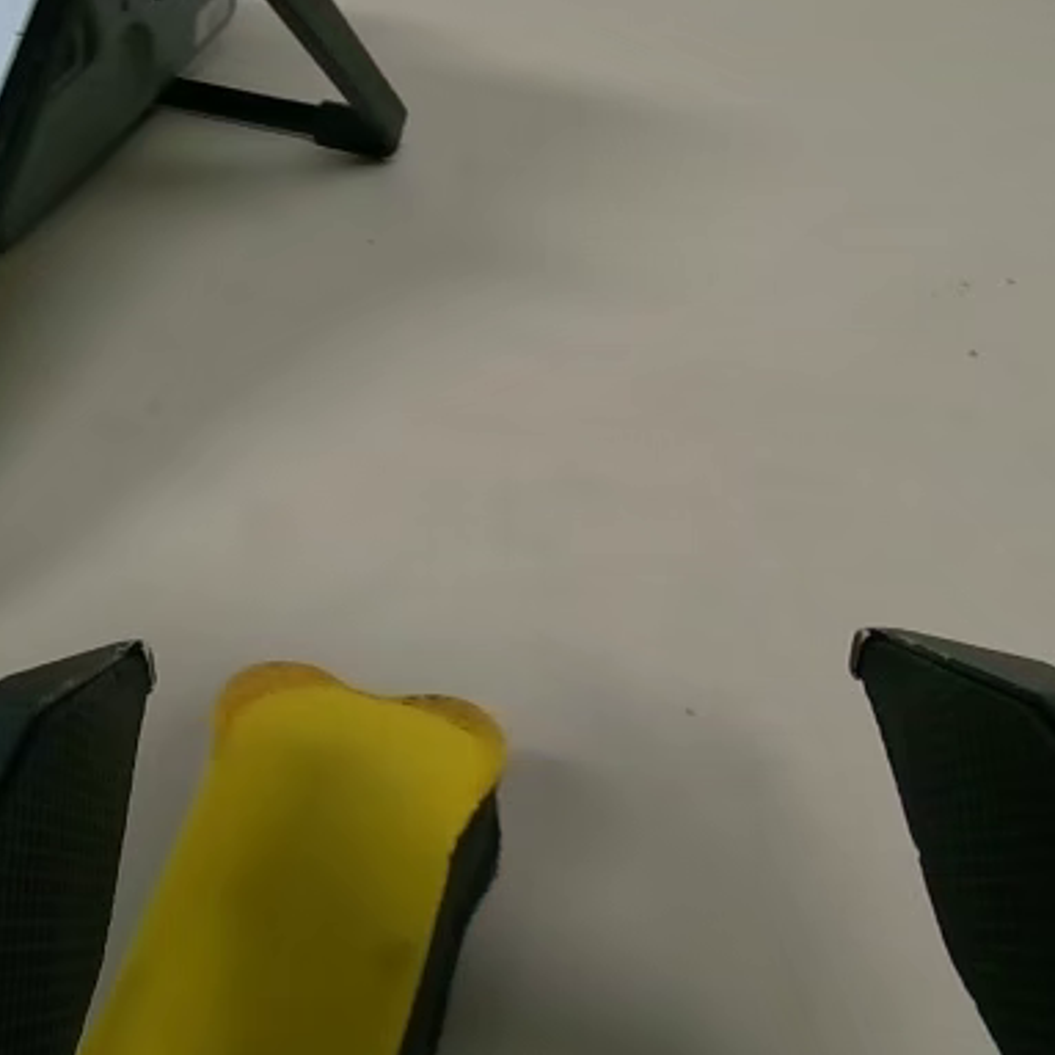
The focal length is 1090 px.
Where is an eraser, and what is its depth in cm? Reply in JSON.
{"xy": [263, 943], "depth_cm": 11.6}
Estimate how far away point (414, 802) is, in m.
0.124
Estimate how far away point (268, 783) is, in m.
0.125
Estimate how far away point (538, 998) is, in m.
0.129
